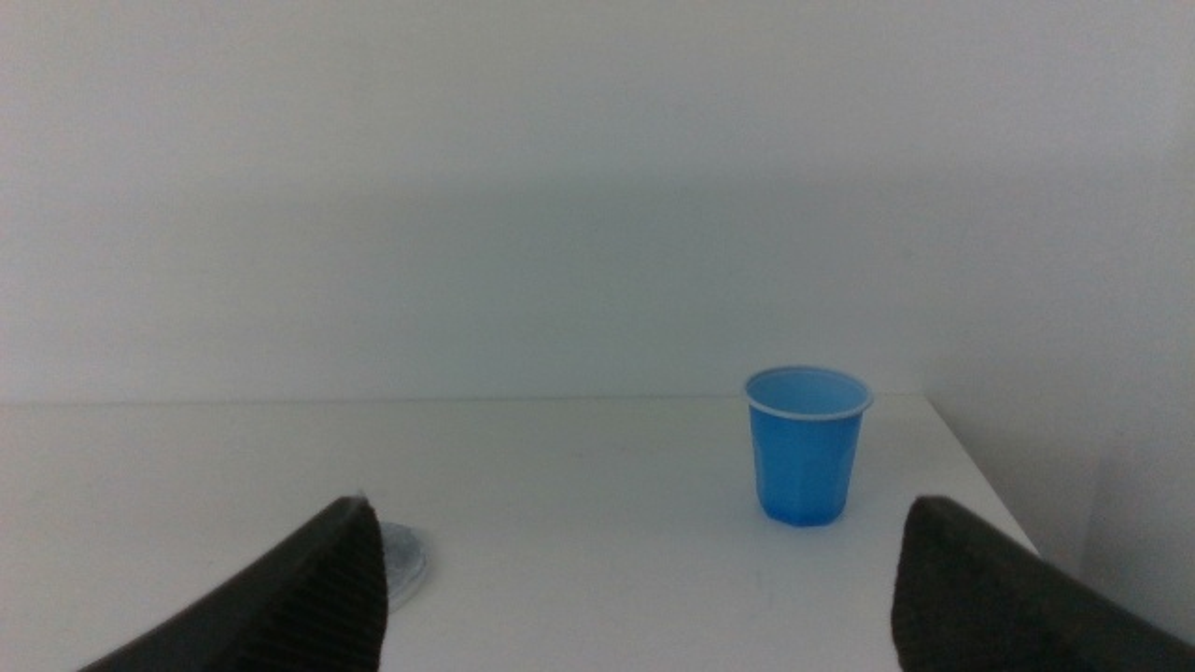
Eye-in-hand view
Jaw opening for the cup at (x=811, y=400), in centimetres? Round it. My estimate is 6 cm.
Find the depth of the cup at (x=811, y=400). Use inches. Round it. Roughly 20 in.
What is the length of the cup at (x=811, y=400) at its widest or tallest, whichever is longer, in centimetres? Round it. About 9 cm, I think.
